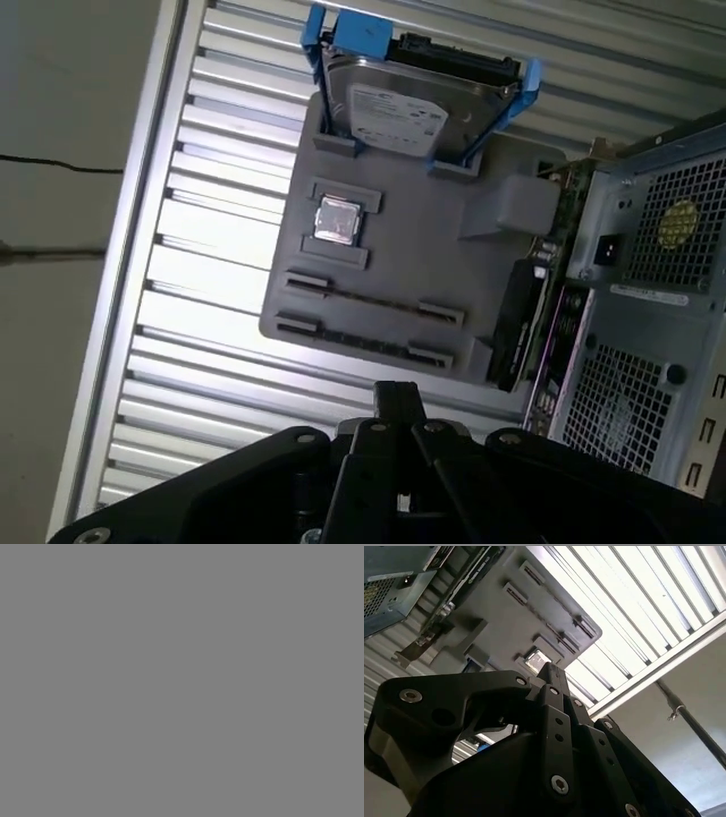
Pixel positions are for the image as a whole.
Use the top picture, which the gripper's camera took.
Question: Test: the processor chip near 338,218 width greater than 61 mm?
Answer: No

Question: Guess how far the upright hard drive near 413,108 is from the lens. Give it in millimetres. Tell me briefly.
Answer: Depth: 257 mm.

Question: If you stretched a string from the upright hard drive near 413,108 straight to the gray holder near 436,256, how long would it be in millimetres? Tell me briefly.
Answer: Straight line: 138 mm.

